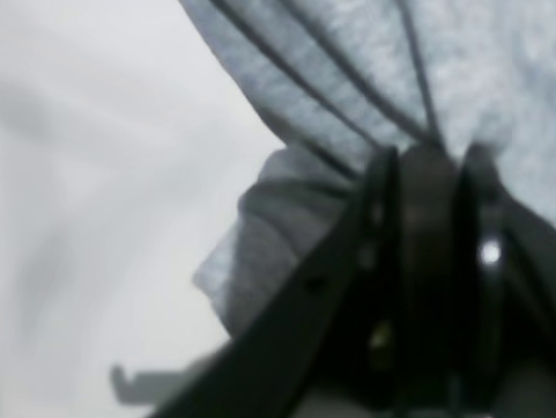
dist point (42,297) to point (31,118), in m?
0.065 meters
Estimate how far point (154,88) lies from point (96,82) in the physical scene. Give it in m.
0.019 meters
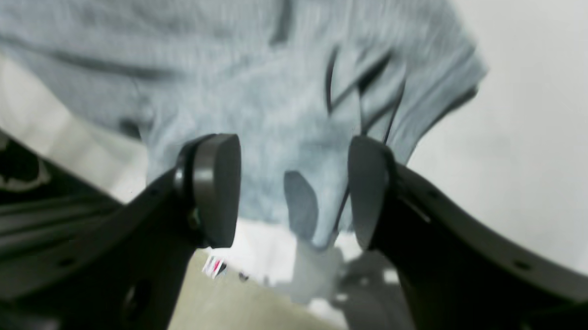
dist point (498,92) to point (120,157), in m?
0.332 meters
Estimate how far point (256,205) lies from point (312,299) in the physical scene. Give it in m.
0.096 meters
